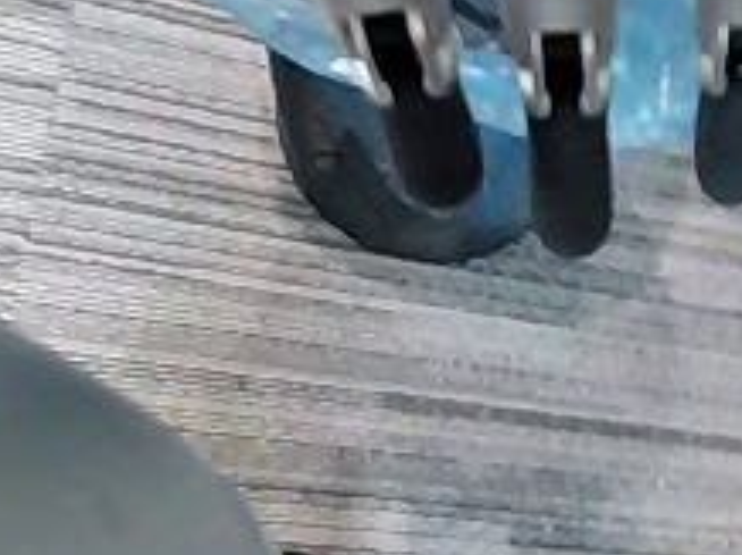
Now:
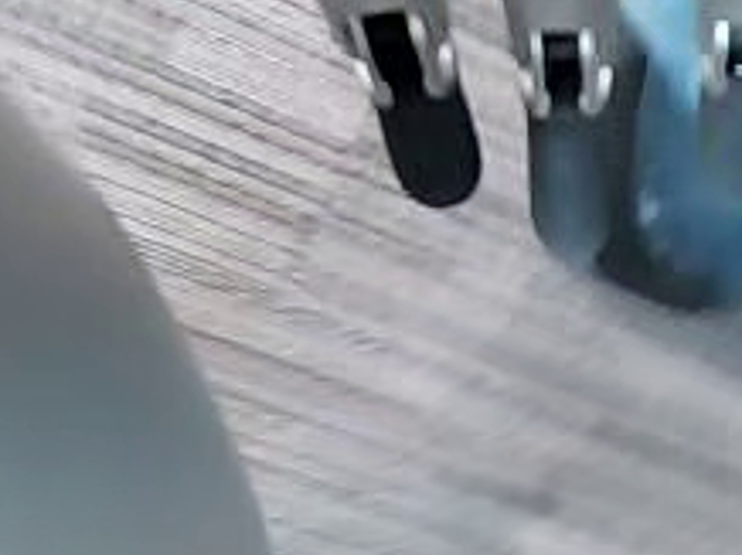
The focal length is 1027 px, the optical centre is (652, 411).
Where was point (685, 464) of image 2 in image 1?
[493, 418]
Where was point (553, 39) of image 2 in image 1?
on the gripper
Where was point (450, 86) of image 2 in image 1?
on the gripper
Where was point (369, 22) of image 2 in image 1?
on the gripper
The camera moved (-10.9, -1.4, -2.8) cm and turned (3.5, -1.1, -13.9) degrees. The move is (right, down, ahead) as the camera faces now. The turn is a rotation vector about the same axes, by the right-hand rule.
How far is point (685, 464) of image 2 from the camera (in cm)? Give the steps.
In image 1: (493, 418)
Lens distortion: small
Without the rotation = (493, 418) rotated by (-3.5, 1.1, 13.9) degrees = (508, 444)
Parallax in x = 508 - 685 = -177 px
Pixels from centre = 508 - 652 = -144 px
Depth = (focal length * move right - pixels from centre * move ahead) / parallax = (1027 * (-10.9) - (-144) * (-2.8)) / (-177) = (-11194.3 - 403.2) / (-177) = -11597.5 / (-177) = 65.5 cm
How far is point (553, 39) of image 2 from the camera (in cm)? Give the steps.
In image 1: it moves with the camera, so can't triangulate
Estimated depth ≈ 14.7 cm
